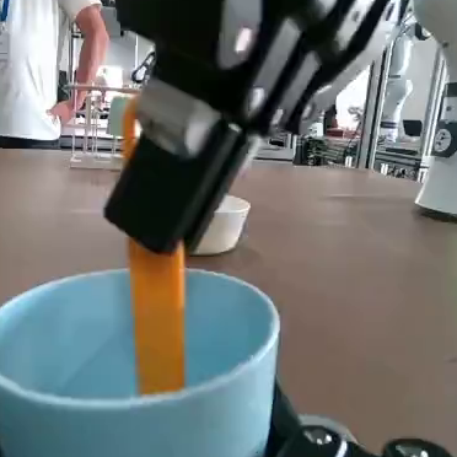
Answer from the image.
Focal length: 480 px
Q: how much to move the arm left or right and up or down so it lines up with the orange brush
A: The offset is 4 mm right and 28 mm up.
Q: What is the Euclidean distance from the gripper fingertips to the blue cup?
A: The gap is 75 mm.
